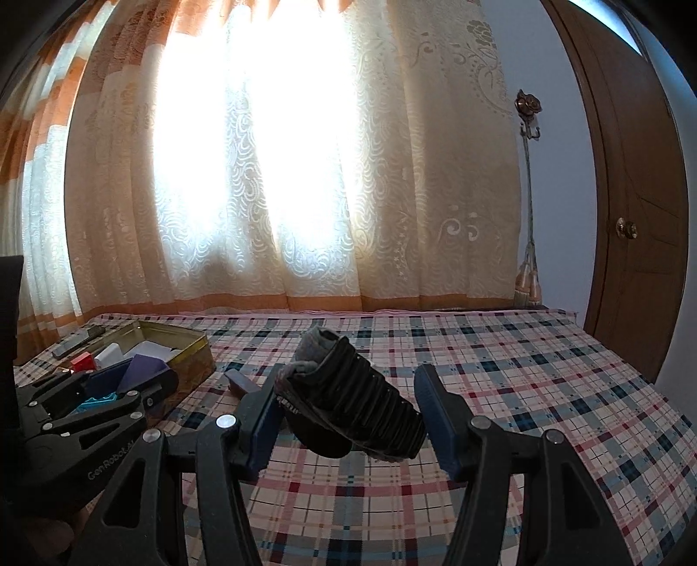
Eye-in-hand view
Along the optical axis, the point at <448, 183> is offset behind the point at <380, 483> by 0.240 m.
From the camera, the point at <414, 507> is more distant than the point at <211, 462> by 0.088 m.
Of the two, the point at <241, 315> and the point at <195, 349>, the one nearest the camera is the point at <195, 349>.
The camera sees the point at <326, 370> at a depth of 0.081 m.
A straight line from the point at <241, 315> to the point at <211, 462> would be 0.478 m long.
